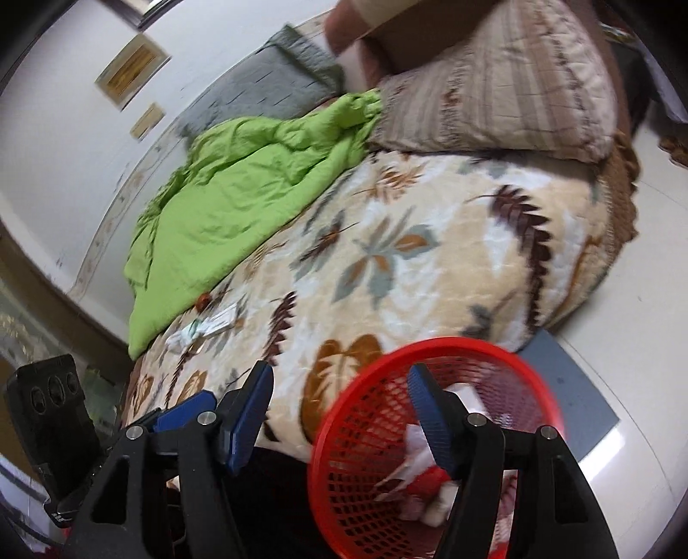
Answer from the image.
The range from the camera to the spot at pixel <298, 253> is 52.4 centimetres.
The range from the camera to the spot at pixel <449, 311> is 24.7 centimetres.
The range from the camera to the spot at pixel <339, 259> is 40.3 centimetres.
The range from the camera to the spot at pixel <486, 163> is 31.3 centimetres.
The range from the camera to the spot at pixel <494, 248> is 24.3 centimetres.
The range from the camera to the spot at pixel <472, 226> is 27.2 centimetres.
